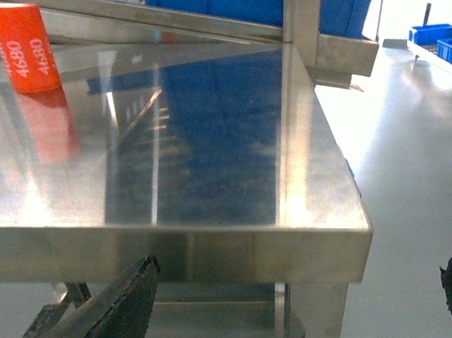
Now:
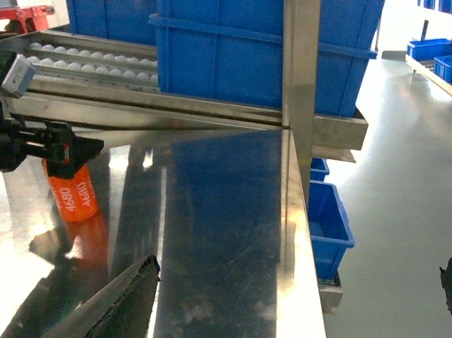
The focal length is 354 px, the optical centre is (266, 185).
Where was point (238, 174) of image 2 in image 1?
[232, 68]
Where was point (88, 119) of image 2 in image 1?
[64, 30]
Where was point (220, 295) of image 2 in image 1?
[203, 139]
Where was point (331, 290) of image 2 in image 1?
hidden
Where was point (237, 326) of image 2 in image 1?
[225, 160]
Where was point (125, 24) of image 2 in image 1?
out of view
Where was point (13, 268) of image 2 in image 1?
out of view
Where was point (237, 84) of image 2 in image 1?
[232, 0]
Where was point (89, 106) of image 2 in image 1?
[65, 16]
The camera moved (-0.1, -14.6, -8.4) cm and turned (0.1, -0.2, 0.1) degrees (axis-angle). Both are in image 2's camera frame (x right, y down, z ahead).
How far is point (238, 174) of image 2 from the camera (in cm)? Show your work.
Same point in image 1: (232, 68)
Lens distortion: small
With the camera's turn undone = (232, 68) rotated by (-0.1, 0.2, -0.1) degrees = (233, 69)
Shift in y = 69 - 174 = -105 px
Pixels from centre = 69 - 185 = -116 px
Depth = (focal length * move down - pixels from centre * move ahead) / shift = (354 * (-14.6) - (-116) * (-8.4)) / (-105) = (-5168.4 - 974.4) / (-105) = -6142.8 / (-105) = 58.5 cm
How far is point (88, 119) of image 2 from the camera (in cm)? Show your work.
Same point in image 1: (64, 30)
Lens distortion: small
With the camera's turn undone = (64, 30) rotated by (-0.1, 0.2, -0.1) degrees = (66, 31)
Shift in y = 31 - 119 = -88 px
Pixels from centre = 31 - 185 = -154 px
Depth = (focal length * move down - pixels from centre * move ahead) / shift = (354 * (-14.6) - (-154) * (-8.4)) / (-88) = (-5168.4 - 1293.6) / (-88) = -6462 / (-88) = 73.4 cm
